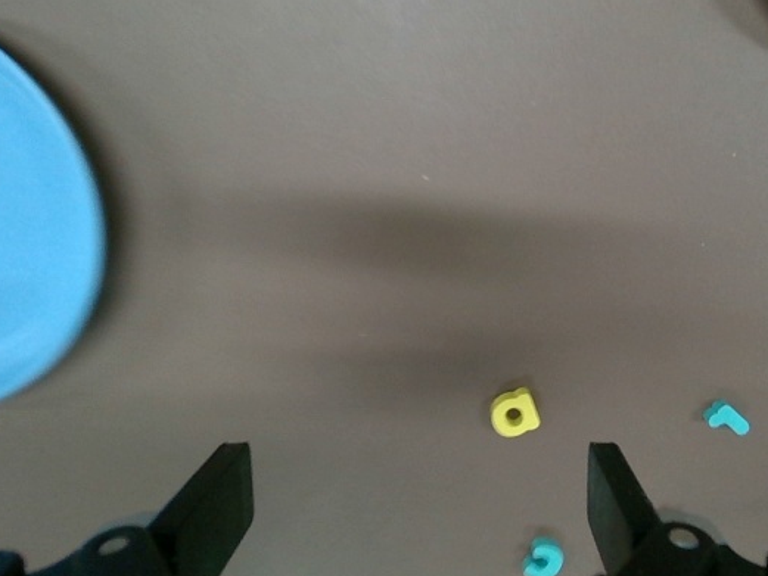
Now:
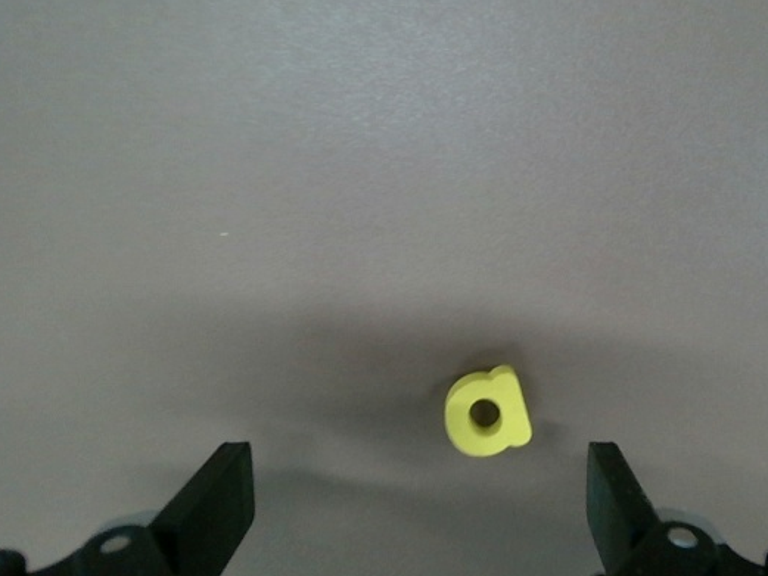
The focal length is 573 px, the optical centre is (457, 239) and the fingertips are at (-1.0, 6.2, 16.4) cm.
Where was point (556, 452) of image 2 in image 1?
[554, 430]
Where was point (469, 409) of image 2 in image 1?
[504, 413]
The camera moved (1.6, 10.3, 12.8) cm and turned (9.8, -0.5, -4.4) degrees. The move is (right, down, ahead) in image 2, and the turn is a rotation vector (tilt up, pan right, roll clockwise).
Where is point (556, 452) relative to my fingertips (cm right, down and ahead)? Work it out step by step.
In image 1: (554, 430)
Lens distortion: small
With the camera's turn undone = (554, 430) rotated by (-9.8, 0.5, 4.4) degrees = (547, 555)
Shift in y = 555 - 452 = 103 px
Pixels from centre = 555 - 239 = 316 px
Depth = (focal length · move down - pixels from centre · move ahead) / shift = (573 · 10.3 - 316 · 12.8) / 103 = (5901.9 - 4044.8) / 103 = 1857.1 / 103 = 18.0 cm
Right of the camera = (x - centre x) · depth / focal length = (556 - 457) · 18.0 / 573 = 3.1 cm
Down from the camera = (y - centre y) · depth / focal length = (452 - 239) · 18.0 / 573 = 6.7 cm
Offset = (right, down, depth) - fingertips = (3.1, 6.7, 18.0) - (-1.0, 6.2, 16.4) = (4.1, 0.5, 1.6) cm
Between the fingers? no
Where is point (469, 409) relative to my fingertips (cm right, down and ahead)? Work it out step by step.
In image 1: (504, 413)
Lens distortion: small
With the camera's turn undone = (504, 413) rotated by (-9.8, 0.5, 4.4) degrees = (494, 531)
Shift in y = 531 - 409 = 122 px
Pixels from centre = 531 - 239 = 292 px
Depth = (focal length · move down - pixels from centre · move ahead) / shift = (573 · 10.3 - 292 · 12.8) / 122 = (5901.9 - 3737.6) / 122 = 2164.3 / 122 = 17.7 cm
Right of the camera = (x - centre x) · depth / focal length = (469 - 457) · 17.7 / 573 = 0.4 cm
Down from the camera = (y - centre y) · depth / focal length = (409 - 239) · 17.7 / 573 = 5.3 cm
Offset = (right, down, depth) - fingertips = (0.4, 5.3, 17.7) - (-1.0, 6.2, 16.4) = (1.4, -0.9, 1.3) cm
Between the fingers? maybe
